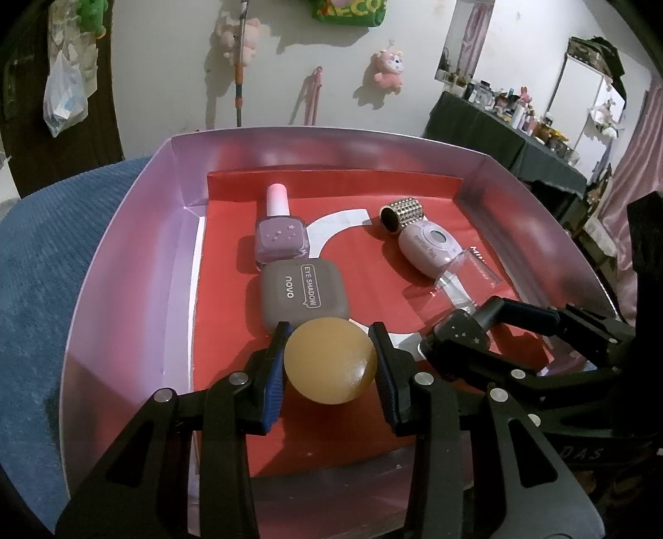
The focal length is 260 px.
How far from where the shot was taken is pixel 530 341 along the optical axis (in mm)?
155

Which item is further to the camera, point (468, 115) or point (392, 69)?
point (468, 115)

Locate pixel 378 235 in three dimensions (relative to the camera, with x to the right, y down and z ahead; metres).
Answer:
(0.040, -0.024, 0.207)

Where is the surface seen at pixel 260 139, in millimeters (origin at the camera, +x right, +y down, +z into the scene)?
(-52, -95, 172)

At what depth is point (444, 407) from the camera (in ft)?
0.20

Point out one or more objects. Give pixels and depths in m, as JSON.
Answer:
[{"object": "round amber makeup sponge", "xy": [330, 360], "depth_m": 0.094}, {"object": "grey eyeshadow case", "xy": [305, 292], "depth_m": 0.138}]

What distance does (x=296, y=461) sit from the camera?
0.09 m

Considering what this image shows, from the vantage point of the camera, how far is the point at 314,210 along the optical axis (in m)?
0.21

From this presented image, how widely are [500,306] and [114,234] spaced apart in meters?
0.24

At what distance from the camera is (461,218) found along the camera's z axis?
0.24 m

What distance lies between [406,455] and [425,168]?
23.9 cm

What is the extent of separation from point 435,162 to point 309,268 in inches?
6.91

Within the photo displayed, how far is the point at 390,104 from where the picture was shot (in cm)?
122.2

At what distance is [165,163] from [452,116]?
1539 mm

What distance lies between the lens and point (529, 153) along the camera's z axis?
0.83 metres

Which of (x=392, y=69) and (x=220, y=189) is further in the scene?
(x=392, y=69)

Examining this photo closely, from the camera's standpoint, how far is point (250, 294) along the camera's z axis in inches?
5.97

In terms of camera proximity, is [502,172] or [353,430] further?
[502,172]
